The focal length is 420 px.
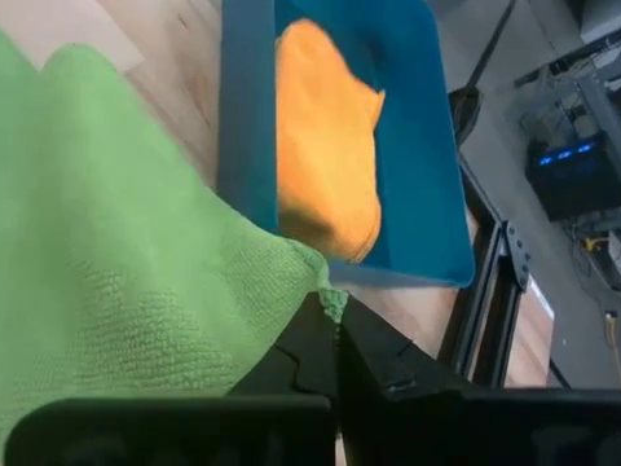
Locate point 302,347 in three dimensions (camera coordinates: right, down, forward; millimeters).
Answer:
(-2, 20, 73)

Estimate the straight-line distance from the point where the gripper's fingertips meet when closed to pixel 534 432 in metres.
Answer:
0.07

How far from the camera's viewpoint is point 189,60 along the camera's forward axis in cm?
27.0

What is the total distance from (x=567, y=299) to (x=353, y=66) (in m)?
3.34

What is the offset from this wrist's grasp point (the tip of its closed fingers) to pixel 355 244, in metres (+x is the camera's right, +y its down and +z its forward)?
(0.025, -0.012, 0.164)

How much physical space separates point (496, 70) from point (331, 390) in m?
3.77

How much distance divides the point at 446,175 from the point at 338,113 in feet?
0.41

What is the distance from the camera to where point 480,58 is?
314.9 centimetres

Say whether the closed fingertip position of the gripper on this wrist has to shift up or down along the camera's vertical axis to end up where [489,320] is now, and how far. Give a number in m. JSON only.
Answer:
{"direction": "down", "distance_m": 0.070}

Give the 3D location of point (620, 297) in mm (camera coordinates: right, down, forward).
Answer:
(2784, 579, 3947)

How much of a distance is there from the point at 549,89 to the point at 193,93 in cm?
379.6

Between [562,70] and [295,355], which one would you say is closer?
[295,355]

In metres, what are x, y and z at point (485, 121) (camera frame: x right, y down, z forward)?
(1.182, -0.759, 2.929)

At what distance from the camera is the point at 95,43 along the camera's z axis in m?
0.23

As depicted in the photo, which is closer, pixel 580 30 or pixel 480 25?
pixel 480 25

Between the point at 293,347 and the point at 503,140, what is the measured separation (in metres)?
3.37

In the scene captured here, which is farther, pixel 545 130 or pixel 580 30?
pixel 580 30

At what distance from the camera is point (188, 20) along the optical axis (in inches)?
10.92

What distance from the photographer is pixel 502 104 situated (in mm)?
3229

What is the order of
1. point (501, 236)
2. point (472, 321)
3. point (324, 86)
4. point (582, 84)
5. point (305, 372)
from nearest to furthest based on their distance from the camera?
point (305, 372) → point (324, 86) → point (472, 321) → point (501, 236) → point (582, 84)

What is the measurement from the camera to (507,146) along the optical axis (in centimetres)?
308.1

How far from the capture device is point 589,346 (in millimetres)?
3189

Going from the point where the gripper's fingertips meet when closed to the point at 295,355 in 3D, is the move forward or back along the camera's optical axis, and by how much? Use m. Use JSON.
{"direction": "back", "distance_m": 0.040}

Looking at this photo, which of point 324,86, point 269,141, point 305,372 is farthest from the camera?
point 324,86

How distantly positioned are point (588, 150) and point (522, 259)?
9.838ft

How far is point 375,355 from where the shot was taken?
7.2 centimetres

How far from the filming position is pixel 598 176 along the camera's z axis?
297.4 centimetres
